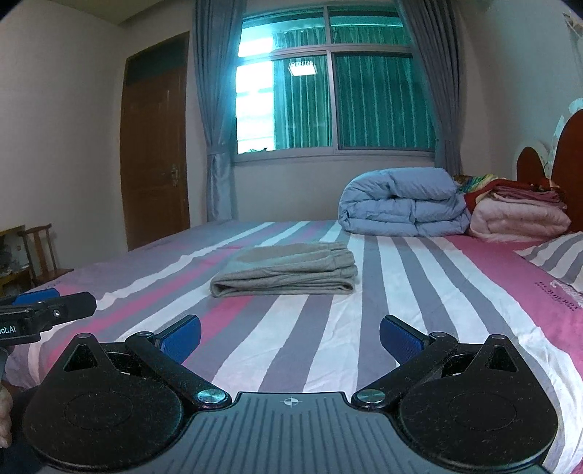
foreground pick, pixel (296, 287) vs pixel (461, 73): pixel (296, 287)
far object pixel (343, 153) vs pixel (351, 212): pixel (343, 153)
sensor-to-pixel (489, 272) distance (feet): 1.8
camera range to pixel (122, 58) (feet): 6.1
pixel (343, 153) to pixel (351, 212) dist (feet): 3.2
